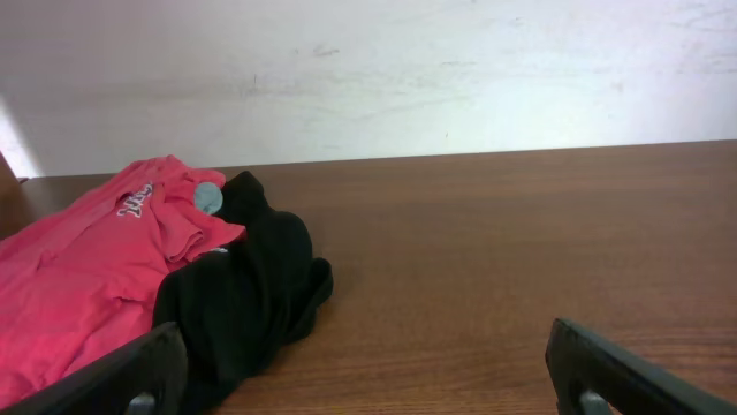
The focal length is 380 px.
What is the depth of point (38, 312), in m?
0.280
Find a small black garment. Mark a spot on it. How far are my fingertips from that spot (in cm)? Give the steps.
Where the fingertips would meet: at (366, 341), depth: about 9.5 cm
Small black garment: at (249, 293), depth: about 30.1 cm
Ahead = object depth - fingertip depth = 30.1 - 9.5 = 20.6 cm
Right of the fingertips: about -9.7 cm
Down from the fingertips: about 3.5 cm
Straight-line distance = sqrt(ahead^2 + right^2 + down^2) = sqrt(20.6^2 + (-9.7)^2 + 3.5^2) = 23.0 cm
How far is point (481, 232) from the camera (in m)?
0.425
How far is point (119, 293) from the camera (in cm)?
29.7
